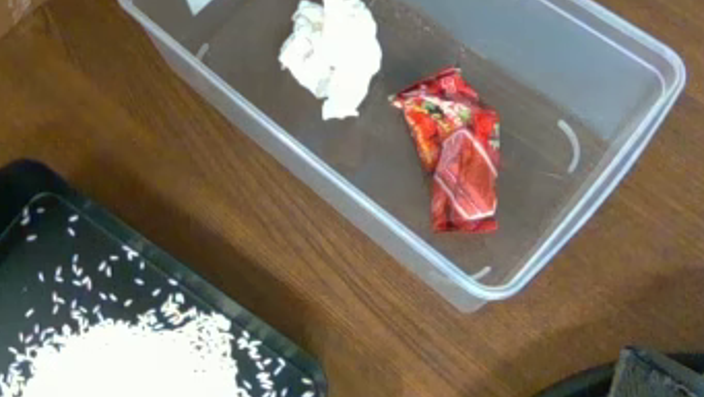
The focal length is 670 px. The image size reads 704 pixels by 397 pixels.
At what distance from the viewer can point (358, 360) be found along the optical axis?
43.0 centimetres

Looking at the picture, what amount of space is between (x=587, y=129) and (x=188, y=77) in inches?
11.27

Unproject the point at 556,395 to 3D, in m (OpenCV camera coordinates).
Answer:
(0.117, 0.114, 0.410)

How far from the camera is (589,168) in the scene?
474 millimetres

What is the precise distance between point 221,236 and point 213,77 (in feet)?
0.365

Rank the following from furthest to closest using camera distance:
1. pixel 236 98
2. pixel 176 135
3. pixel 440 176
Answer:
pixel 176 135 → pixel 440 176 → pixel 236 98

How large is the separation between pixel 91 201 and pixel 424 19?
0.927 feet

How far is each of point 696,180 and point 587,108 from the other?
8.7 centimetres

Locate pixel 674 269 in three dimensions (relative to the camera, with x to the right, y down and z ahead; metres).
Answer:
(0.204, 0.044, 0.451)

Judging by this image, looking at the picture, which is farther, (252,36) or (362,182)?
(252,36)

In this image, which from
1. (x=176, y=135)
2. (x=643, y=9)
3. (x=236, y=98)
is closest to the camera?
(x=236, y=98)

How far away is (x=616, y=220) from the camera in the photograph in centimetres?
46.3

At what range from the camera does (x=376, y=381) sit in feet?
1.396

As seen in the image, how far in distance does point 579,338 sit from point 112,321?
29.7 centimetres

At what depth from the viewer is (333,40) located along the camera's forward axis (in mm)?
465

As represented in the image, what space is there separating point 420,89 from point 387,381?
195 millimetres

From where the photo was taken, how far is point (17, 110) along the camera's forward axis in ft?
1.644

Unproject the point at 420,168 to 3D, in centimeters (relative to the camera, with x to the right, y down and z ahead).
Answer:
(4.6, -2.2, 47.3)

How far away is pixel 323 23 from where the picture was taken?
46.7cm

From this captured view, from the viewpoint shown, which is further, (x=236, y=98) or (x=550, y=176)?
(x=550, y=176)

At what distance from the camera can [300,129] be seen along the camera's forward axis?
488 mm

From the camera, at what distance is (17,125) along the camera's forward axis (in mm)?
496

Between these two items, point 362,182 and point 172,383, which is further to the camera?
point 362,182
